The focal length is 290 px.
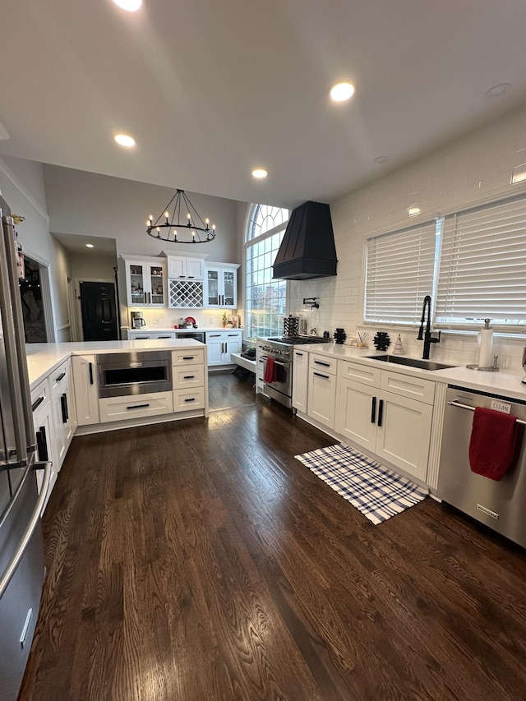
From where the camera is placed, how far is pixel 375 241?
3.26m

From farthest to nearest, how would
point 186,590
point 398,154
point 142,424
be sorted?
point 142,424 > point 398,154 > point 186,590

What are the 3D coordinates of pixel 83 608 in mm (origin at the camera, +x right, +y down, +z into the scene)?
(-823, 1183, 1331)

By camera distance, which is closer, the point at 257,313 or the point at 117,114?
the point at 117,114

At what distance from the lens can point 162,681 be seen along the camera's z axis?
42.2 inches

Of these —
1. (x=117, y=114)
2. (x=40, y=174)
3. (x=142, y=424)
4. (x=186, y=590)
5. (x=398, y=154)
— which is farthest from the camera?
(x=40, y=174)

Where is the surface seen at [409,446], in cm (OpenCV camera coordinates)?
(112, 74, 222)

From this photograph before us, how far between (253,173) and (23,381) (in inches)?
113

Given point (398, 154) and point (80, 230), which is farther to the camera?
point (80, 230)

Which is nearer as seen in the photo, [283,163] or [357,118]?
[357,118]

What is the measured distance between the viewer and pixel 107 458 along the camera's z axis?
2.66 m

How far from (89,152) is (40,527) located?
3.01m

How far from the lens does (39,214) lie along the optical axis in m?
4.72

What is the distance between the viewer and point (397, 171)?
9.62 ft

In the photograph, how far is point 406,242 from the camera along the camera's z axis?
290cm

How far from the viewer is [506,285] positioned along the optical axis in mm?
2186

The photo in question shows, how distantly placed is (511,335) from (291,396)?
230cm

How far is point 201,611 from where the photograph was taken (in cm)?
133

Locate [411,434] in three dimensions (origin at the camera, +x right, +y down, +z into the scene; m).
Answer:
(1.13, 0.64, 2.21)

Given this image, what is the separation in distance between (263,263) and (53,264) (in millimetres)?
3888

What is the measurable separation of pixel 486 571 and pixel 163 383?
3.10m

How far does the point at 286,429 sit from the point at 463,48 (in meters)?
3.20

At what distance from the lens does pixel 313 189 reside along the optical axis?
11.3 ft
